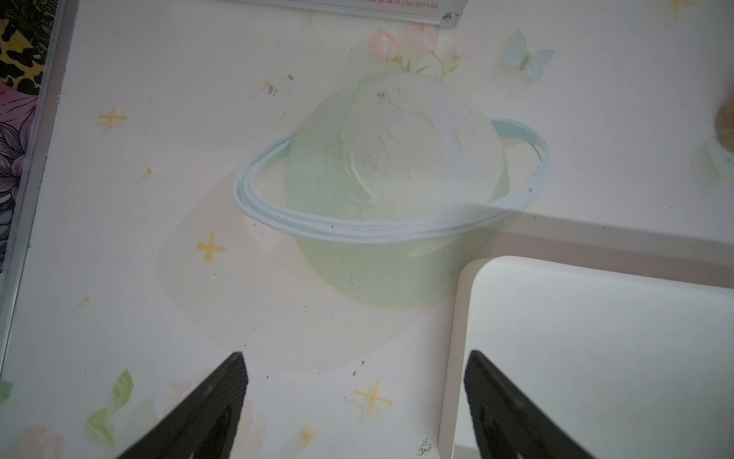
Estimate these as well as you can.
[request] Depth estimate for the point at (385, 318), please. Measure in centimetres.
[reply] About 21.6 cm.
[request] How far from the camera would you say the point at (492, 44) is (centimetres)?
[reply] The point at (492, 44) sits about 22.5 cm away.
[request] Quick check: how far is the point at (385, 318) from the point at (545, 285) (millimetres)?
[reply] My estimate is 138 mm.
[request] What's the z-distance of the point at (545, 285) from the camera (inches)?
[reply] Approximately 8.5 in.
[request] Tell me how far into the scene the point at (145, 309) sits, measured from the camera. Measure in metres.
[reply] I'd estimate 0.217 m.
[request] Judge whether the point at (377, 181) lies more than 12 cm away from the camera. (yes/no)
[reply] yes
